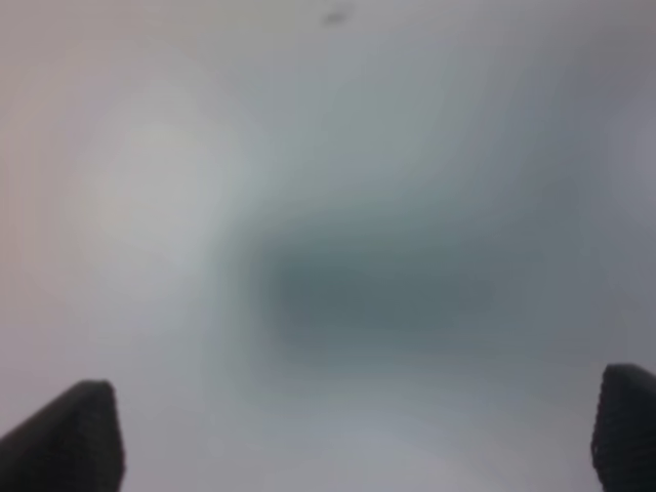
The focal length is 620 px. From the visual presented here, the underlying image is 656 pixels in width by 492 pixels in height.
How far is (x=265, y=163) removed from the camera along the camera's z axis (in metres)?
0.183

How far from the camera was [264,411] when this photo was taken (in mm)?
198

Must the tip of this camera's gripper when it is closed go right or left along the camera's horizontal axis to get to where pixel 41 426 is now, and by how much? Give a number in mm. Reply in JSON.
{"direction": "left", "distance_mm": 46}

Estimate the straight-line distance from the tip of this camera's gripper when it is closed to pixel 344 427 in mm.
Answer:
84

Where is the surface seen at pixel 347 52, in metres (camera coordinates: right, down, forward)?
(0.005, -0.055, 0.177)

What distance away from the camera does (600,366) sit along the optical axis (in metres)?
0.197

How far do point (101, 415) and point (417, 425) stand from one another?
0.116m

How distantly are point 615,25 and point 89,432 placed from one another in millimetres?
168

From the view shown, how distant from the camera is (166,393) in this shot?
197 millimetres

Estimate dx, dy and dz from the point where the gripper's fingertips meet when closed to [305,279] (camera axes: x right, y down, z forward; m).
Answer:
(-0.010, -0.020, 0.070)

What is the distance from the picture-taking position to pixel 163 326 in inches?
7.59

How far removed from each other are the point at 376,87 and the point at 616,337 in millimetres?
107

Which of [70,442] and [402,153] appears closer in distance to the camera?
[70,442]

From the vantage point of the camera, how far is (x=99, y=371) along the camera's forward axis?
195 mm

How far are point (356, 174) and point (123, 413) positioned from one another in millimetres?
104

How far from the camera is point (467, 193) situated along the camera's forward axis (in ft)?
0.610

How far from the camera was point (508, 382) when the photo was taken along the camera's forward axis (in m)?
0.198

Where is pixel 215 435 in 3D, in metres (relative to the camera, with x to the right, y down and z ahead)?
(-0.036, 0.060, 0.200)

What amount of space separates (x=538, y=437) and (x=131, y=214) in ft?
0.474

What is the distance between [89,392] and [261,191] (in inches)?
3.52

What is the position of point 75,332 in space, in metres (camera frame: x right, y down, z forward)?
(-0.078, 0.026, 0.193)

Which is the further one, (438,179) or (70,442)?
(438,179)

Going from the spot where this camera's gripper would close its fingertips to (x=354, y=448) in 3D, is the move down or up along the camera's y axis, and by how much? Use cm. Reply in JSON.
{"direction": "down", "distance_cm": 3.5}

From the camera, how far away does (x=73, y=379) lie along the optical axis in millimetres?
195
